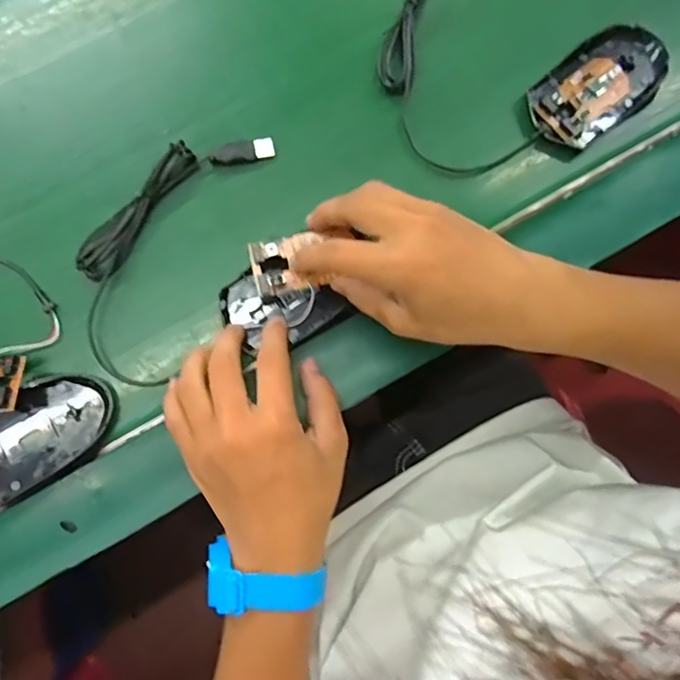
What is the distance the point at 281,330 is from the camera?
13.45 inches

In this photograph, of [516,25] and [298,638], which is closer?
[298,638]

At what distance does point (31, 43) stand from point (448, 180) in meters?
0.330

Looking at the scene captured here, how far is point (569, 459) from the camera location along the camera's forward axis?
1.645 feet

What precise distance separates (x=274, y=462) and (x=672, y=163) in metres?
0.369

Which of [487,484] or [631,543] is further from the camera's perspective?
[487,484]

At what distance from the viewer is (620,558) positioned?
40.2 centimetres

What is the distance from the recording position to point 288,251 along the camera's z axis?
35.1 cm

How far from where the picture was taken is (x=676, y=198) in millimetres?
429

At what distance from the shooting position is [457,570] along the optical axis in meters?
0.447

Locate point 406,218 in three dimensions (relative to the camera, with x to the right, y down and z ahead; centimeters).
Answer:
(3.4, -6.6, 29.4)

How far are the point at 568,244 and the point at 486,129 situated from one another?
0.248m

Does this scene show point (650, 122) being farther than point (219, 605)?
Yes

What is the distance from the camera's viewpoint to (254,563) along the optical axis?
309 mm

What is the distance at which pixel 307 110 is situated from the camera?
0.409 m

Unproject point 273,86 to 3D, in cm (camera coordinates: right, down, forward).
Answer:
(-5.2, -19.4, 40.4)

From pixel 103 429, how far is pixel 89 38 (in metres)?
0.291

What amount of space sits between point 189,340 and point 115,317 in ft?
0.173

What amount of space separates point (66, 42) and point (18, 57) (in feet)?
0.121

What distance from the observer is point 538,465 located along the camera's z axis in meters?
0.487

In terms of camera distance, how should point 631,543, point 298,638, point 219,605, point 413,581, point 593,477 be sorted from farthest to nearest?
point 593,477 → point 413,581 → point 631,543 → point 298,638 → point 219,605

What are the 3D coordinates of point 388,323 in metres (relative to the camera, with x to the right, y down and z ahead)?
(0.027, -0.010, 0.328)

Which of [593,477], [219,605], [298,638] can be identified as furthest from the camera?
[593,477]
